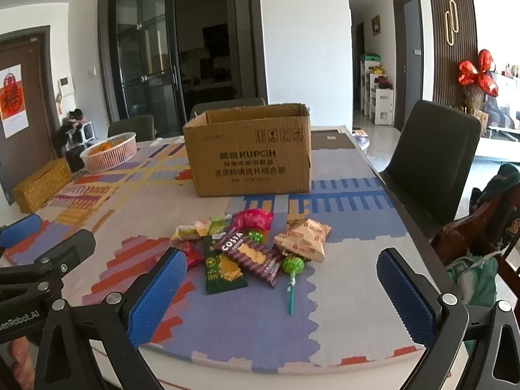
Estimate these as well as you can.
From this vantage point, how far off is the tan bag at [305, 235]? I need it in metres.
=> about 0.290 metres
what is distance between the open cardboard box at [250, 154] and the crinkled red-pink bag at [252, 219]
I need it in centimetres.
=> about 12.3 centimetres
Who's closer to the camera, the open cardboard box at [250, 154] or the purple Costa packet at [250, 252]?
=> the purple Costa packet
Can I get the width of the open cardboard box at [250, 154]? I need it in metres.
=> about 0.229 metres
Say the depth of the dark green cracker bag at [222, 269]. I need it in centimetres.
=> about 26.9 centimetres
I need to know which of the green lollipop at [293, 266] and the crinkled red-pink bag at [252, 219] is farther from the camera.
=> the crinkled red-pink bag
